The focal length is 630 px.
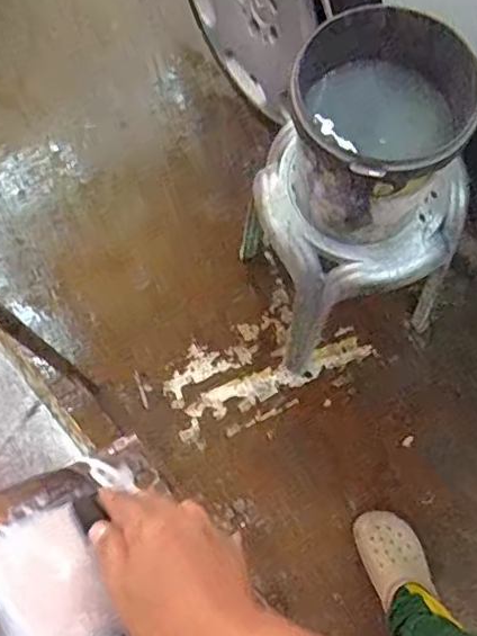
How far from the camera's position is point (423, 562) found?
1.136 metres

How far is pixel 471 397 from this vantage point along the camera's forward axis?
4.181ft

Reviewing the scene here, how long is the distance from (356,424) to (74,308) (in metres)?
0.642

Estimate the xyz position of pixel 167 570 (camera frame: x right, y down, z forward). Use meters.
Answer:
(-0.044, 0.157, 0.384)

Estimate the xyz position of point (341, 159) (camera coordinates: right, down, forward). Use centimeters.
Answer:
(11.7, -18.0, 72.1)

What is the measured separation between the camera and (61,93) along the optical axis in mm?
1506

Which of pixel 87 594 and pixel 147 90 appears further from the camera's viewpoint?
pixel 147 90

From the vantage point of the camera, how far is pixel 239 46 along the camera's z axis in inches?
53.01

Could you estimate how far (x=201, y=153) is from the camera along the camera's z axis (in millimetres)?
1473

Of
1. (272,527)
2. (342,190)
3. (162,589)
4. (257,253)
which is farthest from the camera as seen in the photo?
(257,253)

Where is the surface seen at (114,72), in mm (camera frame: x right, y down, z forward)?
(-287, -567, 1501)

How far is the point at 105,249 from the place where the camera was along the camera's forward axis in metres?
1.398

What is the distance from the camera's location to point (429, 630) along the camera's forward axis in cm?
100.7

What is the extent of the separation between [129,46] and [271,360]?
0.821 meters

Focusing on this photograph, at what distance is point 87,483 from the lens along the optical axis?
506 mm

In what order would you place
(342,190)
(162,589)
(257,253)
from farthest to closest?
(257,253), (342,190), (162,589)

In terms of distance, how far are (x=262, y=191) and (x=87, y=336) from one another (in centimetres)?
57.0

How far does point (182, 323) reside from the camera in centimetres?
133.5

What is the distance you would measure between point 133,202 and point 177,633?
3.892ft

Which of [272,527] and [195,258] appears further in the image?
[195,258]

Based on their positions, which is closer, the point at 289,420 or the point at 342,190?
the point at 342,190

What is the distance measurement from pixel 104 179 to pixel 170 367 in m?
0.467

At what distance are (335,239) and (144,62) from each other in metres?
0.831
